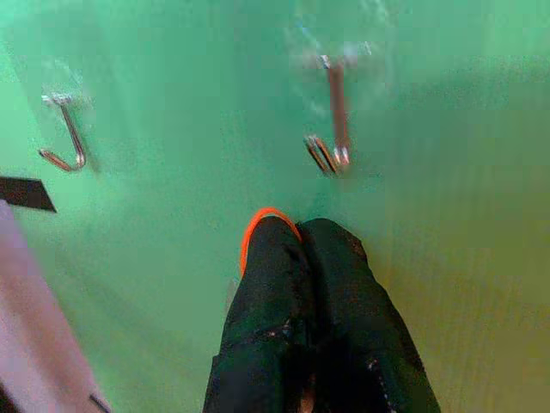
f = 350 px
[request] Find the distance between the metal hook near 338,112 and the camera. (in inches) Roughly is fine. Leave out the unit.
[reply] 3
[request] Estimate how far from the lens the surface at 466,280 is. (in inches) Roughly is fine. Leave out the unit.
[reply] 4
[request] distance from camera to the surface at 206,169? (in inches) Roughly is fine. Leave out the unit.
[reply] 4
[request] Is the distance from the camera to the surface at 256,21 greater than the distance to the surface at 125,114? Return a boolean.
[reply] False
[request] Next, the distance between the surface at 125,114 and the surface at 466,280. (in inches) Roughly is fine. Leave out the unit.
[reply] 5
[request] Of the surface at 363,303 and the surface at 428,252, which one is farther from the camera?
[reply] surface at 428,252
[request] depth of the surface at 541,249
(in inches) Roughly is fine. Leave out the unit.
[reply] 3
